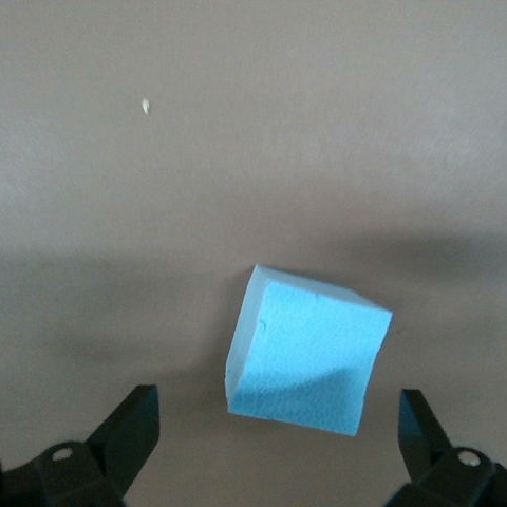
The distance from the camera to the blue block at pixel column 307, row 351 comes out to 16.1 cm.
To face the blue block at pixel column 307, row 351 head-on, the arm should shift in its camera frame up.
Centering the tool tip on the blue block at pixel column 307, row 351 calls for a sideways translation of 1.1 cm right.
